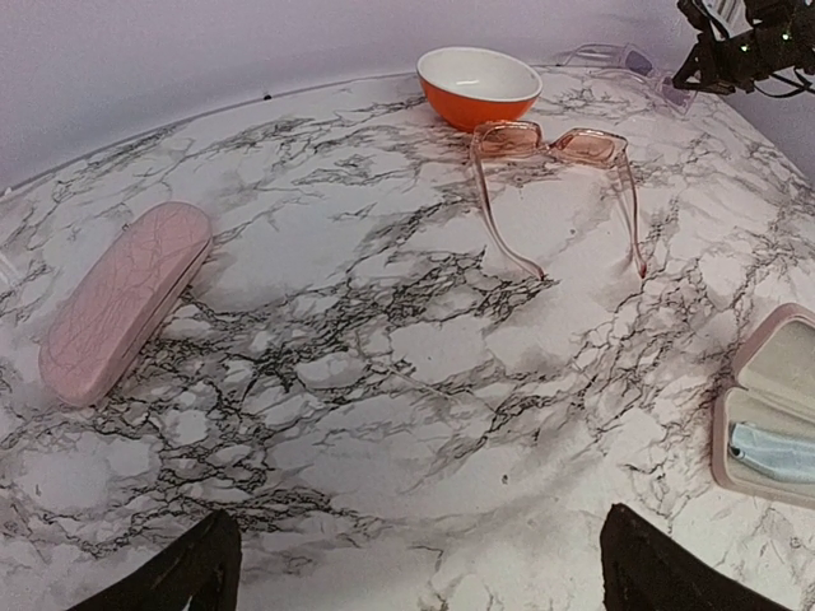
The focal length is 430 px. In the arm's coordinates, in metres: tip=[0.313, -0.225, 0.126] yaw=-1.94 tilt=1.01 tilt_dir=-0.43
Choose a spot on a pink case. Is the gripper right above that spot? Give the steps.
Pink case: pixel (120, 302)
Going straight down, the gripper lands at: (401, 551)
Error right in the picture ~ -0.174 m
Error up in the picture ~ 0.122 m
Picture right, in the arm's axes = (cos(yaw), sin(yaw)) = (cos(-1.94), sin(-1.94)) = (-0.361, -0.933)
Picture up, in the arm's axes = (-sin(yaw), cos(yaw)) = (0.933, -0.361)
Move = error right * picture right + error up * picture up = -0.174 * (-0.361, -0.933) + 0.122 * (0.933, -0.361) = (0.177, 0.118) m
Target = tip + move = (0.313, -0.225) + (0.177, 0.118) = (0.490, -0.107) m
Distance to move = sqrt(0.177**2 + 0.118**2) = 0.213 m
Lined up (within 0.02 m)? 0.213 >= 0.02, so no
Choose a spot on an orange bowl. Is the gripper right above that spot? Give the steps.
Orange bowl: pixel (474, 85)
Going straight down, the gripper lands at: (401, 551)
Error right in the picture ~ 0.069 m
Error up in the picture ~ 0.402 m
Picture right, in the arm's axes = (cos(yaw), sin(yaw)) = (cos(-1.94), sin(-1.94)) = (-0.361, -0.933)
Picture up, in the arm's axes = (-sin(yaw), cos(yaw)) = (0.933, -0.361)
Move = error right * picture right + error up * picture up = 0.069 * (-0.361, -0.933) + 0.402 * (0.933, -0.361) = (0.350, -0.209) m
Target = tip + move = (0.313, -0.225) + (0.350, -0.209) = (0.663, -0.434) m
Distance to move = sqrt(0.350**2 + (-0.209)**2) = 0.408 m
Lined up (within 0.02 m)? 0.408 >= 0.02, so no
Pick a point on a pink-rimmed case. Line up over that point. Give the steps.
Pink-rimmed case: pixel (773, 363)
Going straight down, the gripper lands at: (401, 551)
Error right in the picture ~ 0.241 m
Error up in the picture ~ 0.081 m
Picture right, in the arm's axes = (cos(yaw), sin(yaw)) = (cos(-1.94), sin(-1.94)) = (-0.361, -0.933)
Picture up, in the arm's axes = (-sin(yaw), cos(yaw)) = (0.933, -0.361)
Move = error right * picture right + error up * picture up = 0.241 * (-0.361, -0.933) + 0.081 * (0.933, -0.361) = (-0.011, -0.254) m
Target = tip + move = (0.313, -0.225) + (-0.011, -0.254) = (0.302, -0.479) m
Distance to move = sqrt((-0.011)**2 + (-0.254)**2) = 0.254 m
Lined up to begin with (within 0.02 m)? 0.254 >= 0.02, so no
